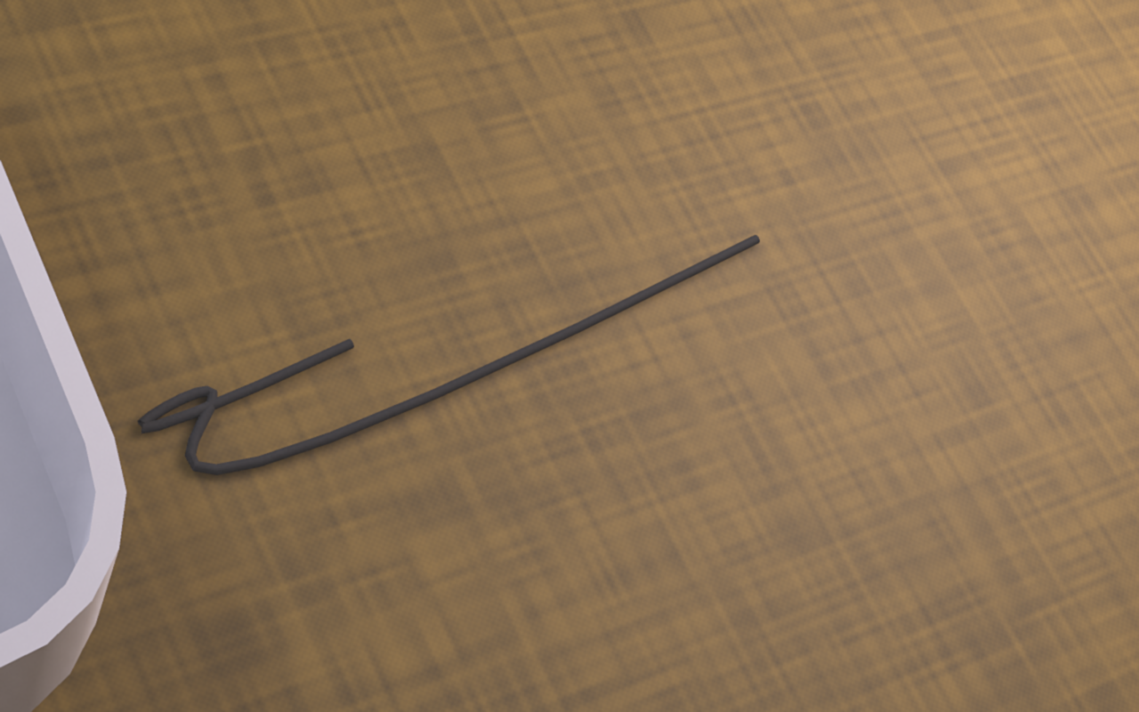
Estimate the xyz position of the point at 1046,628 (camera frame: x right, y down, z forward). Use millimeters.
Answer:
(151, 86, 675)

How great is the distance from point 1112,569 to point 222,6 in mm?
343

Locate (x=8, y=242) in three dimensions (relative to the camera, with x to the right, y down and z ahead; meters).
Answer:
(-0.151, -0.030, 0.572)

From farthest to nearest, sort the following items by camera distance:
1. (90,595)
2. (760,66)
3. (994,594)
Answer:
(760,66), (994,594), (90,595)

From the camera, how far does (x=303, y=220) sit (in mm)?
665

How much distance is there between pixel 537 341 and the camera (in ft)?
2.186

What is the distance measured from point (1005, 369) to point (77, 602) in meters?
0.336

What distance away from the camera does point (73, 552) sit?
584mm

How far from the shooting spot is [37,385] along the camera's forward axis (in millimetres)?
579

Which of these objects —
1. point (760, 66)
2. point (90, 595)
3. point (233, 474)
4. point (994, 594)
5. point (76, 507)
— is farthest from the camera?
point (760, 66)

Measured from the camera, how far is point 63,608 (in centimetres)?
52.7

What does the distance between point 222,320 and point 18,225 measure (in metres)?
0.082

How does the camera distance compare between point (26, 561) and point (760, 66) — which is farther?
point (760, 66)

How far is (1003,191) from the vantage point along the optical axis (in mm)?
761

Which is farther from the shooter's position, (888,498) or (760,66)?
(760,66)

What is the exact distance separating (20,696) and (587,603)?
0.169 metres

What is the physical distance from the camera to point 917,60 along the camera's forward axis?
30.69 inches

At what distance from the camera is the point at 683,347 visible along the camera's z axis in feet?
2.249

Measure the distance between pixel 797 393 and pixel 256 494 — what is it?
0.183 metres

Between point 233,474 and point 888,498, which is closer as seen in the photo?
point 233,474

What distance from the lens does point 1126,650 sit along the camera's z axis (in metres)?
0.681

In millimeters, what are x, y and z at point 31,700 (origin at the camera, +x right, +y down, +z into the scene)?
(-140, 90, 554)

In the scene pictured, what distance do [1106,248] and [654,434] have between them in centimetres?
20.2
